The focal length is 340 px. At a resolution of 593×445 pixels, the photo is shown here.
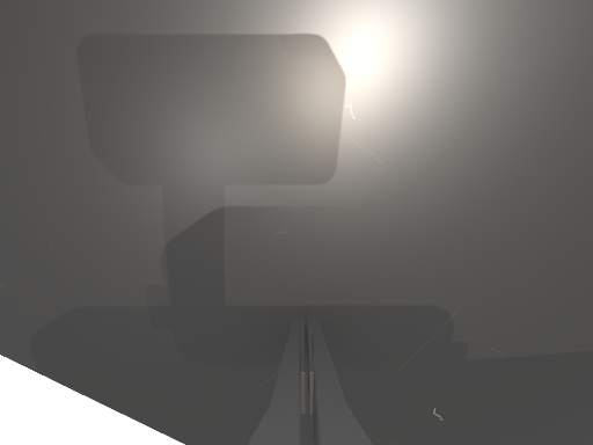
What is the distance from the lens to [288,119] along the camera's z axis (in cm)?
7.7

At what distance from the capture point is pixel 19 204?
85 mm

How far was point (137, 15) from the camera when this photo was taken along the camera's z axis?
0.070 meters

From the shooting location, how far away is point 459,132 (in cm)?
7.8

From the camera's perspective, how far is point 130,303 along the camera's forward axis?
0.096 metres

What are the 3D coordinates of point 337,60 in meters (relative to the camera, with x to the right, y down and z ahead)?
(0.009, -0.034, 0.073)

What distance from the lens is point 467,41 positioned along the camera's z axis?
7.1 cm

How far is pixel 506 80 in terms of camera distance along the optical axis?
0.074m

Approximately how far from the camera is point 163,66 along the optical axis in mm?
73

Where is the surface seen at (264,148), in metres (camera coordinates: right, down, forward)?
(-0.007, -0.017, 0.080)

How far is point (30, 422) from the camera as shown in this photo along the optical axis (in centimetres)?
11.7
